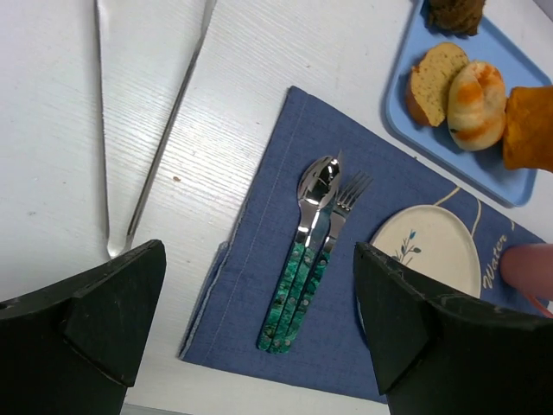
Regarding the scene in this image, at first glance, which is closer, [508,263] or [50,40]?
[50,40]

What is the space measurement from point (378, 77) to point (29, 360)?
43.2 cm

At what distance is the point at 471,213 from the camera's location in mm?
468

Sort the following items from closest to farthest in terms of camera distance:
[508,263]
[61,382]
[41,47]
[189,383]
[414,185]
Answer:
1. [61,382]
2. [41,47]
3. [189,383]
4. [414,185]
5. [508,263]

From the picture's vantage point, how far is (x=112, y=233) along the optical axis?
0.971ft

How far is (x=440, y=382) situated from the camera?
74 millimetres

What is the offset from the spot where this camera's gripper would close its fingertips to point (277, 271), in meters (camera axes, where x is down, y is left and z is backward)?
(0.046, -0.013, -0.204)

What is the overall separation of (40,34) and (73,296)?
28.6 centimetres

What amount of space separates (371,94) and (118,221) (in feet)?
1.034

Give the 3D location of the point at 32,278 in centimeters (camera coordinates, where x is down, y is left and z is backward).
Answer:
(5.5, 19.3, -27.3)

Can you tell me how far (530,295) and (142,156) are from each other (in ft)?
1.795

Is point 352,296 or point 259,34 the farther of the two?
point 352,296

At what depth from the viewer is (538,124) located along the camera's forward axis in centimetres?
40.6

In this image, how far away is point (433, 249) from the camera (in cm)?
43.9

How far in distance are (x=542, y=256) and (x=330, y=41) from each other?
1.325 feet

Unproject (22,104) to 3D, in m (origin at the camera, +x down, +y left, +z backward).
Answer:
(-0.086, 0.199, -0.269)

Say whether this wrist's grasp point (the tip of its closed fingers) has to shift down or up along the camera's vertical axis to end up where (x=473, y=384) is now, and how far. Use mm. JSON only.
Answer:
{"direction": "down", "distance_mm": 16}

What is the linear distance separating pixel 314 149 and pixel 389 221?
5.00 inches

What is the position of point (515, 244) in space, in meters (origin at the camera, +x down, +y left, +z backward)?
(0.051, -0.377, -0.515)

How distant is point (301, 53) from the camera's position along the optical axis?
36.8 cm

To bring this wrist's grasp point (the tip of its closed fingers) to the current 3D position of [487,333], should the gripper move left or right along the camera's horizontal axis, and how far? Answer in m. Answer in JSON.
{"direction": "right", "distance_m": 0.043}

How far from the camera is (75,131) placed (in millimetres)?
284

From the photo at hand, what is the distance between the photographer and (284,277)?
1.153ft

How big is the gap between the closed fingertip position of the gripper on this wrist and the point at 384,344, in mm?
65

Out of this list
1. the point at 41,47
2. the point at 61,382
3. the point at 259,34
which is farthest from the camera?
the point at 259,34

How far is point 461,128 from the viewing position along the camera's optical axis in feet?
1.351

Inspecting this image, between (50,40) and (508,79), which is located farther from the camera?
(508,79)
